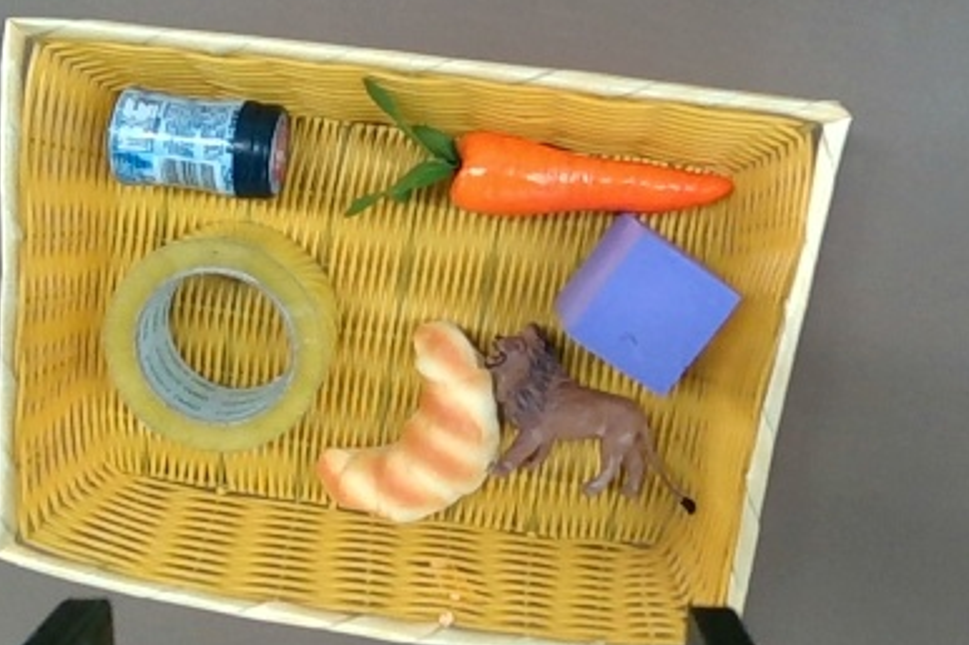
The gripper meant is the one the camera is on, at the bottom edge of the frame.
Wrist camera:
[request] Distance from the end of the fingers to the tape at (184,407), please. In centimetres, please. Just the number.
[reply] 36.4
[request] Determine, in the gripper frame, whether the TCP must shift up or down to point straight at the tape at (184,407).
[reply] down
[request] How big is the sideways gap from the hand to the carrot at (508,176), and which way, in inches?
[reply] 1.2 right
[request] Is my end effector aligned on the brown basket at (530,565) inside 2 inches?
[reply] no
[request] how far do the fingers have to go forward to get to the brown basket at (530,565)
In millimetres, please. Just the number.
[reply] 355
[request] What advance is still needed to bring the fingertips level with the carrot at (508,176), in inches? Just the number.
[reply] 12.8
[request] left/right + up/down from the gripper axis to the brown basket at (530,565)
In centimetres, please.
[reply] 4.6 right; 14.2 down
